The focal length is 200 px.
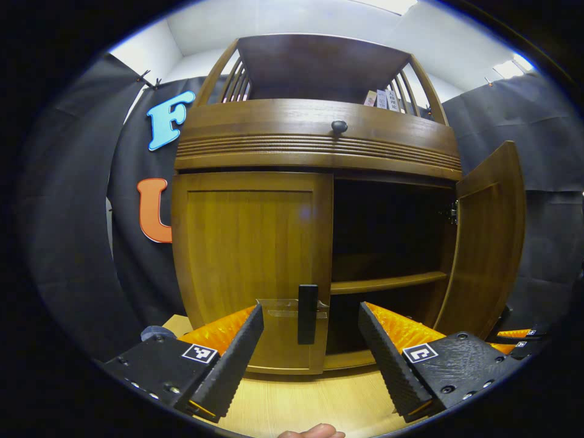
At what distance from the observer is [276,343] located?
31.2 centimetres

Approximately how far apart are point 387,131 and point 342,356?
598 mm

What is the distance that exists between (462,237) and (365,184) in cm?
22.8

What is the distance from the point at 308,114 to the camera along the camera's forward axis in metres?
0.287

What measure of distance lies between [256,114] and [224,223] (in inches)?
8.39

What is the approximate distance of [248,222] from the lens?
0.959 ft

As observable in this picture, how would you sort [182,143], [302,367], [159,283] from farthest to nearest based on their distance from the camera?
1. [159,283]
2. [302,367]
3. [182,143]

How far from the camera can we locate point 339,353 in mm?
388

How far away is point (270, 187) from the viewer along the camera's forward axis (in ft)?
0.948

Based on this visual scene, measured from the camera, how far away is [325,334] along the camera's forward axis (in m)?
0.314

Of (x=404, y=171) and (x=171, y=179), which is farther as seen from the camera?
(x=171, y=179)

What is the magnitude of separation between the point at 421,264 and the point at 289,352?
373mm

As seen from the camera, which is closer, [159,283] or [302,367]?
[302,367]

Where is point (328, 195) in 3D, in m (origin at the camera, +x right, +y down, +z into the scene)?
(0.057, -0.041, 0.295)

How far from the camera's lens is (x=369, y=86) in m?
0.577

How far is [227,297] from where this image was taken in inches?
11.76

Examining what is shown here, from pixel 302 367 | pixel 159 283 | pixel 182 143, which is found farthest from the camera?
pixel 159 283

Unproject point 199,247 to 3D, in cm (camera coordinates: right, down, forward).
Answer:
(-15.2, 5.2, 29.1)

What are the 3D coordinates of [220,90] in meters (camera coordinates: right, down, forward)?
(-0.218, -0.408, 0.409)

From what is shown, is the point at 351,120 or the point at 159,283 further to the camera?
the point at 159,283

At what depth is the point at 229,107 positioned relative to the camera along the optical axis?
28.4cm

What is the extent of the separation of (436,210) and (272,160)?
1.208 ft

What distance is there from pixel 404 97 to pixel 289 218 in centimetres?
62.3
